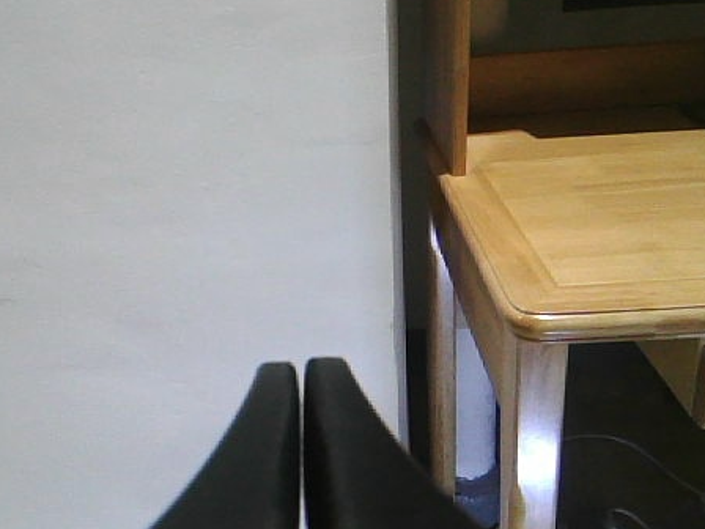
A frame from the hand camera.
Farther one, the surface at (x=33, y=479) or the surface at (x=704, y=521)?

The surface at (x=704, y=521)

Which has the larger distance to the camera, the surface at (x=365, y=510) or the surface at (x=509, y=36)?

The surface at (x=509, y=36)

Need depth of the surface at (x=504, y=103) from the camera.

102.1 cm

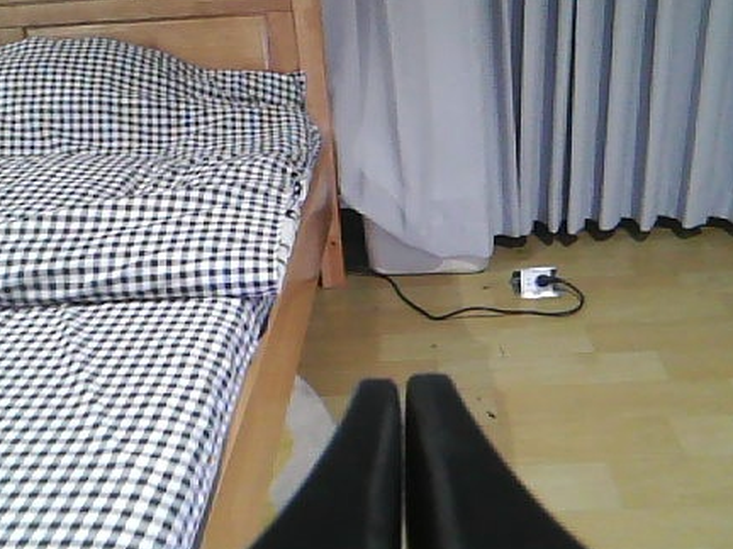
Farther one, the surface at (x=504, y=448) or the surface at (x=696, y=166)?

The surface at (x=696, y=166)

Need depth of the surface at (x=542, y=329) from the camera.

199.2 cm

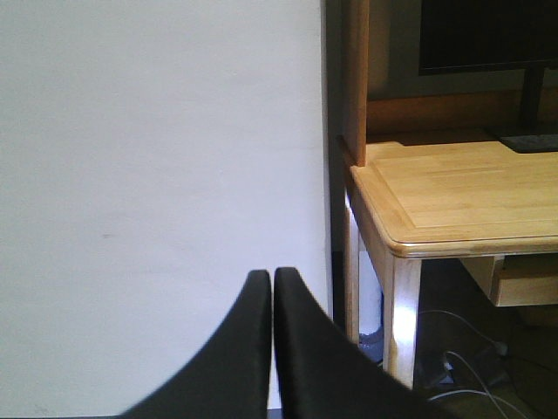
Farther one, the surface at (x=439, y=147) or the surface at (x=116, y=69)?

The surface at (x=439, y=147)

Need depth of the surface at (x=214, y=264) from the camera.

92.1 cm

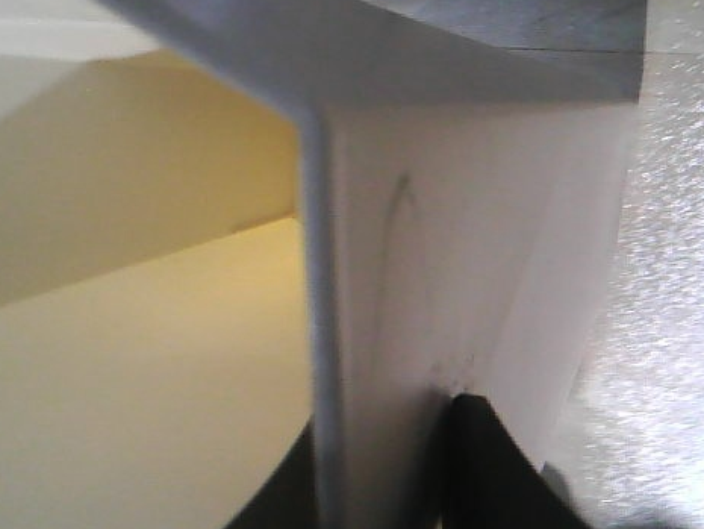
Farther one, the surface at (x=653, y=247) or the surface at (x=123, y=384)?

The surface at (x=653, y=247)

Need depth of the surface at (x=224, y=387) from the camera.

36.2 cm

